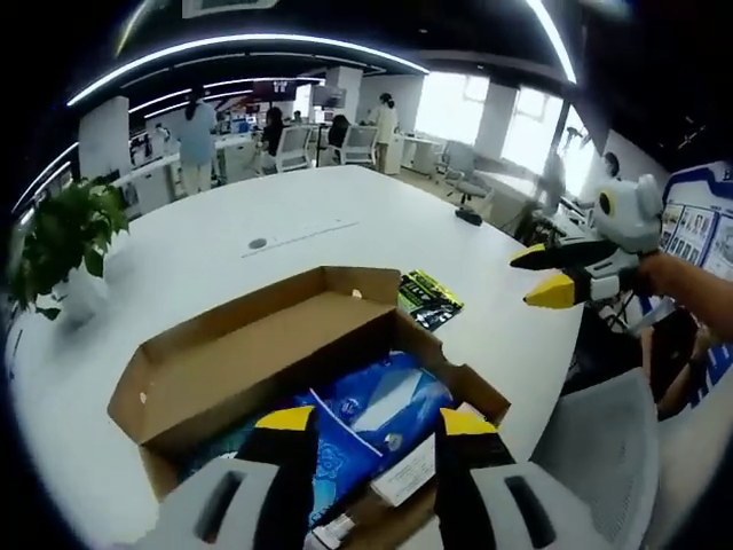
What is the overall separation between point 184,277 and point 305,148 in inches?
100.74

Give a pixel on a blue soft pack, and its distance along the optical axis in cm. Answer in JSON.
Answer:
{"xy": [384, 407], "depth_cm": 20.6}

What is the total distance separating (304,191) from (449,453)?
0.821 meters

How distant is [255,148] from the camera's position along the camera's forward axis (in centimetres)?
217.9

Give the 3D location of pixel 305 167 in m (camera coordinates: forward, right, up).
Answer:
(2.417, -0.845, 1.522)

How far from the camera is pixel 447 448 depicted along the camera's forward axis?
0.079 metres

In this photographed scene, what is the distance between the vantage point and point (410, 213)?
68.7 centimetres

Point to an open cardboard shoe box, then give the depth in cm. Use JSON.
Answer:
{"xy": [218, 367], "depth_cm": 19.6}

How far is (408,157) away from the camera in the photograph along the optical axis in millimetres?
4134

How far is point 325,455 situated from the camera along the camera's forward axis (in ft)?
0.553

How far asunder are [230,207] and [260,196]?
11.7 cm

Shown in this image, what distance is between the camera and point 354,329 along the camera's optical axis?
0.222 meters

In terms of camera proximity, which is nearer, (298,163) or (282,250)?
(282,250)

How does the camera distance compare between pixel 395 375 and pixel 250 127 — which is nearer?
pixel 395 375

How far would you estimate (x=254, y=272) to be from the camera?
0.395 metres

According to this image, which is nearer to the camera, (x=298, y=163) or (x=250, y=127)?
(x=298, y=163)

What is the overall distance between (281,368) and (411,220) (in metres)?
0.569

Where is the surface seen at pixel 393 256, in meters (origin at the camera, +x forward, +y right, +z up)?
(0.493, 0.032, 0.088)

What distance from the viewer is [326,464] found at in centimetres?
16.2
